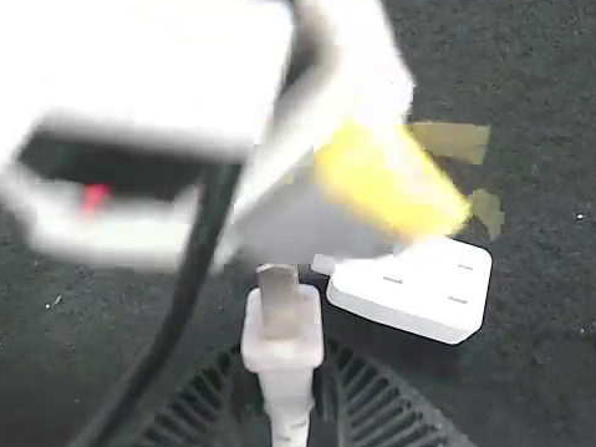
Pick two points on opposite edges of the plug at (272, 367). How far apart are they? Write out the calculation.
Actual size ≈ 1.5 cm
Edges: (244, 367), (317, 367)
Size in pixels = 317 - 244 = 73 px
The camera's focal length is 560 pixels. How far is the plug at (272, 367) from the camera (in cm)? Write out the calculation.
Distance from the camera = focal length * actual size / size in pixels = 560 * 1.5 / 73 = 11.5 cm
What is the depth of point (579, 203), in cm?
21.7
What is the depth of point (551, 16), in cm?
24.7
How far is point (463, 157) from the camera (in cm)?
21.5
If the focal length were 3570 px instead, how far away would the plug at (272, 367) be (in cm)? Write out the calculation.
Distance from the camera = focal length * actual size / size in pixels = 3570 * 1.5 / 73 = 73.4 cm
